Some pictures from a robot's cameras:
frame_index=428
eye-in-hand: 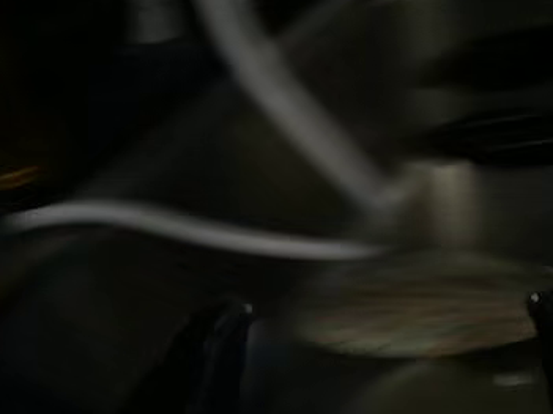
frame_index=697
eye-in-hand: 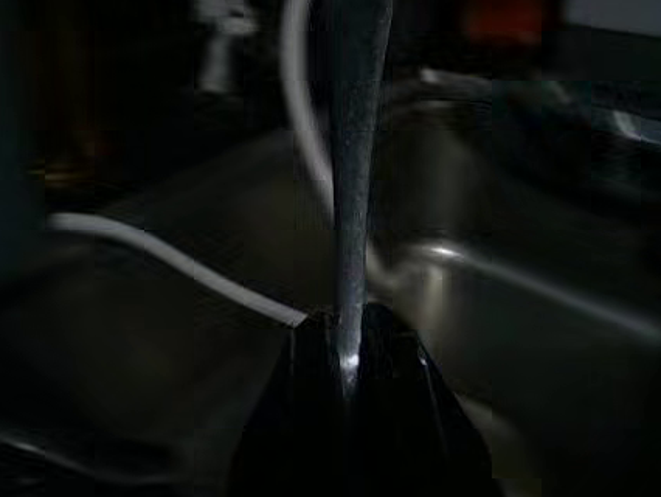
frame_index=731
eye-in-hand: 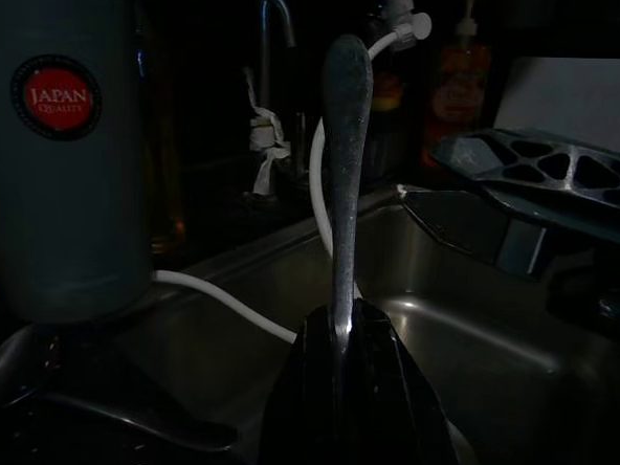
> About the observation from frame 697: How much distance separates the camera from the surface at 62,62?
about 0.358 m
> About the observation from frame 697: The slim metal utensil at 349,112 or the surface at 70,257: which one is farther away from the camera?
the surface at 70,257
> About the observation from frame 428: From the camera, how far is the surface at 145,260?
about 0.388 m
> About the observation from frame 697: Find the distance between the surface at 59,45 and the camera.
about 0.353 m
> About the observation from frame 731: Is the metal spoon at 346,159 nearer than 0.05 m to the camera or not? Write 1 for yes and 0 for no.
0
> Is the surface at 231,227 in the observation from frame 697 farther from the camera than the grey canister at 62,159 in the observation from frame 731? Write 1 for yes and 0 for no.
1
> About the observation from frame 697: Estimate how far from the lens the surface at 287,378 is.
about 0.087 m
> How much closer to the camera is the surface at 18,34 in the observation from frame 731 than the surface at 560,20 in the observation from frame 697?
0.525 m
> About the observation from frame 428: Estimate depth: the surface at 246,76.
about 0.326 m
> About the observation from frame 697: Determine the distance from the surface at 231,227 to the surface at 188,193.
about 0.047 m
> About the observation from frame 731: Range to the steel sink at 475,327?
about 0.605 m
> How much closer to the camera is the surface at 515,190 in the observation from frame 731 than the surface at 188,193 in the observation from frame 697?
0.312 m
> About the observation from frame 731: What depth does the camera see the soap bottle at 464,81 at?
about 0.630 m
